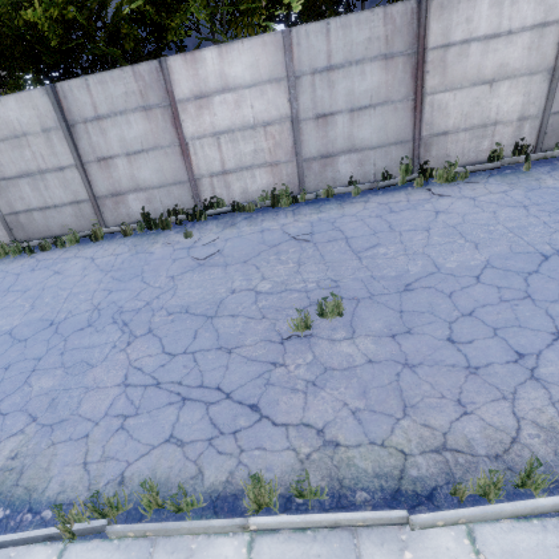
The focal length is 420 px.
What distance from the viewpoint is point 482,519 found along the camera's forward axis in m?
3.81

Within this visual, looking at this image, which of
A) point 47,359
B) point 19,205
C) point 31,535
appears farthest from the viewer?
point 19,205

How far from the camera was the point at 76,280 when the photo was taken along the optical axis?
9.56m

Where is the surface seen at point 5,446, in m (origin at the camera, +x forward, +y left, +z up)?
(5.27, 3.79, -2.31)

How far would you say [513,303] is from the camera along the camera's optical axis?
6.64 m

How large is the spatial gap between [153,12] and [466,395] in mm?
12815

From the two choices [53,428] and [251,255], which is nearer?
[53,428]

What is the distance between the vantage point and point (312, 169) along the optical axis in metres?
11.8

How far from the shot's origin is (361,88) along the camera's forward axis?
35.9 feet

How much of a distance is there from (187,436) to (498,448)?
3.49 metres

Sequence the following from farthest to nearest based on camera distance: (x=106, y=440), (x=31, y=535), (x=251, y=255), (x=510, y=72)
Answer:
(x=510, y=72) > (x=251, y=255) > (x=106, y=440) > (x=31, y=535)

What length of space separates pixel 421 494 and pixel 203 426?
2.61 meters

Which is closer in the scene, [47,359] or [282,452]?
[282,452]

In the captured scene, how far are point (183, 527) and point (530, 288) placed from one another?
6034mm

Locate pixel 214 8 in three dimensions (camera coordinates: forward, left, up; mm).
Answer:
(11220, 1686, 6504)

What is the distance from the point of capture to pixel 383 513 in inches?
151

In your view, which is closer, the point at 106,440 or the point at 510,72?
the point at 106,440

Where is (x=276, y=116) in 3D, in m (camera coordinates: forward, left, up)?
(11.19, 0.15, 3.94)

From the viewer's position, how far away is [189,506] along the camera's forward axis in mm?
4127

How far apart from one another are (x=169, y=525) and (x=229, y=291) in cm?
476

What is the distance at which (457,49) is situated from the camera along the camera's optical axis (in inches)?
414

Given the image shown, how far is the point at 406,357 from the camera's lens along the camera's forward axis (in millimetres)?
5880

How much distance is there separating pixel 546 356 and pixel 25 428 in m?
7.03
